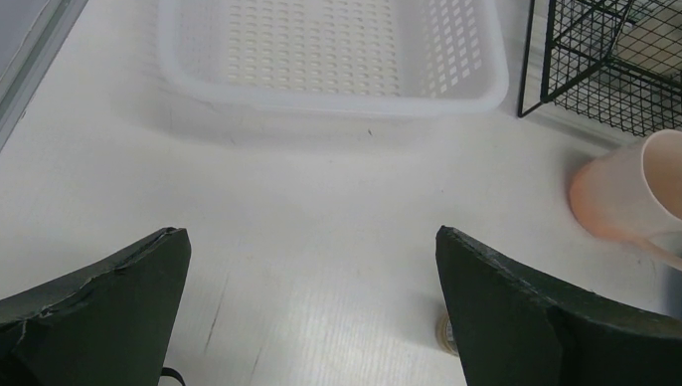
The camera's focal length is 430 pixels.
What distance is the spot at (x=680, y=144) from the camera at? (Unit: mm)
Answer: 400
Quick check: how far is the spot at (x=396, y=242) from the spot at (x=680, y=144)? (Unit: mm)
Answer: 269
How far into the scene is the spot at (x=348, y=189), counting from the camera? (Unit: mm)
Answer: 398
